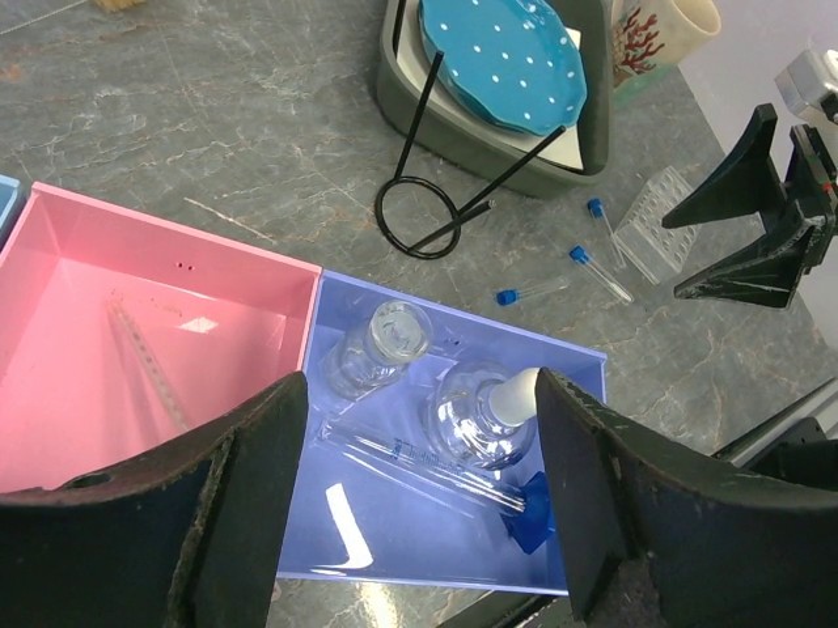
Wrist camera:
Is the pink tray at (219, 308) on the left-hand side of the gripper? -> Yep.
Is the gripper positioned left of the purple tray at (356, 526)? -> Nope.
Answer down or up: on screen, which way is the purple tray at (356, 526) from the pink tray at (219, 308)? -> Down.
